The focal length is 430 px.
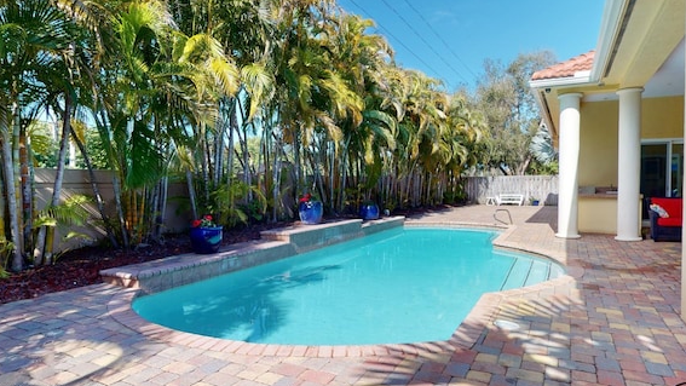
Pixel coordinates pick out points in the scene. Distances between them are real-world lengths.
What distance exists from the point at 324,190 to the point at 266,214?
11.4 feet

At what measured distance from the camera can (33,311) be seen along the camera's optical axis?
4.96 metres

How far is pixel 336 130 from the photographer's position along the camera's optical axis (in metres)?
11.6

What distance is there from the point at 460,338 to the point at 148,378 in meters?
2.66

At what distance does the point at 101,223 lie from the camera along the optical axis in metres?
8.01

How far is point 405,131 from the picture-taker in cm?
1568

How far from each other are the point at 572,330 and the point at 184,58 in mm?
7159

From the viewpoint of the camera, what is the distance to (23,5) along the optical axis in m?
5.95

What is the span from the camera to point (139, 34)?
23.8 feet

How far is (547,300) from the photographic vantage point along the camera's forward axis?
5.20 meters

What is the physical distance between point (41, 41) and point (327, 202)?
10.1 meters

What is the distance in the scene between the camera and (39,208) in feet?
23.9

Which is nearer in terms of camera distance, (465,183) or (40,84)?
(40,84)

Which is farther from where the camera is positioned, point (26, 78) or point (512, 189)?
point (512, 189)

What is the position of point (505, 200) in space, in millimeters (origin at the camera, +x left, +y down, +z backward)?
(-9594, 428, -24978)

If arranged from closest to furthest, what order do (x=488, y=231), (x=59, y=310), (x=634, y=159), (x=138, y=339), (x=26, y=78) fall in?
(x=138, y=339) < (x=59, y=310) < (x=26, y=78) < (x=634, y=159) < (x=488, y=231)

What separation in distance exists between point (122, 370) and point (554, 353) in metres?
3.56

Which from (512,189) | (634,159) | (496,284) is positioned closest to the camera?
(496,284)

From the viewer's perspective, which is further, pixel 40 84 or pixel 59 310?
pixel 40 84

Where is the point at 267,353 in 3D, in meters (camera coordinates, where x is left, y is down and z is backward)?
(0.65, 1.40, -3.72)

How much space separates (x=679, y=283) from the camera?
5.77m

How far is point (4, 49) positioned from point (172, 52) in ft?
8.90

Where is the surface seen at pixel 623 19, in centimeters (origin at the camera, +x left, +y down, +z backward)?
(-386, -238, -576)
